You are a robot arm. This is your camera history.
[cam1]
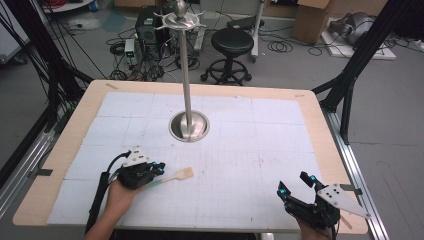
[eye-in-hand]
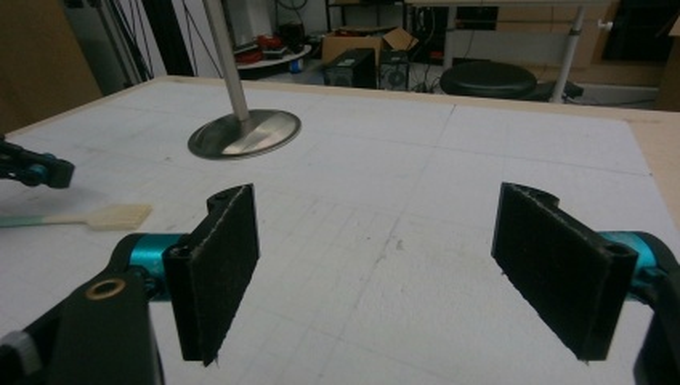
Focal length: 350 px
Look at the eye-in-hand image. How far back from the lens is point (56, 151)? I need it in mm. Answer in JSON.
{"answer_mm": 467}
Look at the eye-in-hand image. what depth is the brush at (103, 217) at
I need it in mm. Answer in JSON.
{"answer_mm": 327}
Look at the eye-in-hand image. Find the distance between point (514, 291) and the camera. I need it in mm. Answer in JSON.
{"answer_mm": 223}
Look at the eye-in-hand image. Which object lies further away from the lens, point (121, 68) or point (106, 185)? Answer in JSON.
{"answer": "point (121, 68)"}
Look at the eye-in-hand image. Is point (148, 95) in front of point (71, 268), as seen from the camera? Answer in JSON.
{"answer": false}
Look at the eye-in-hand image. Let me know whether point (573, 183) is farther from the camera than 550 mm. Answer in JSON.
{"answer": false}
